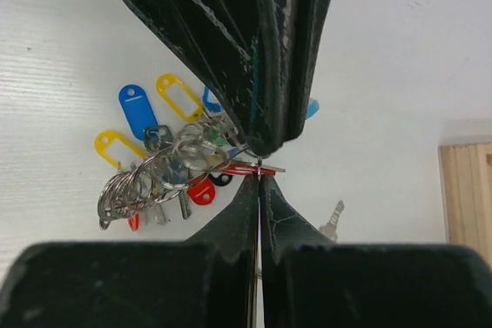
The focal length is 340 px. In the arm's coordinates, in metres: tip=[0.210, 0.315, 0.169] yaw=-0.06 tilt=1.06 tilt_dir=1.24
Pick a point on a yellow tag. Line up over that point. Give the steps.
Yellow tag: pixel (172, 89)
Spot straight below the gripper: (179, 180)
Offset right in the picture ≈ -0.009 m
Offset up in the picture ≈ 0.080 m
Picture right, in the arm's axes = (cos(yaw), sin(yaw)) = (cos(-0.06), sin(-0.06)) = (0.998, -0.060)
Picture up, in the arm's axes = (-sin(yaw), cos(yaw)) = (0.060, 0.998)
Move = offset right * picture right + offset up * picture up = -0.009 * (0.998, -0.060) + 0.080 * (0.060, 0.998) = (-0.004, 0.080) m
Target = tip + move = (0.210, 0.315) + (-0.004, 0.080) = (0.206, 0.395) m
Length of the move = sqrt((-0.004)^2 + 0.080^2) = 0.080 m
Lined up before moving (within 0.02 m)? 0.080 >= 0.02, so no
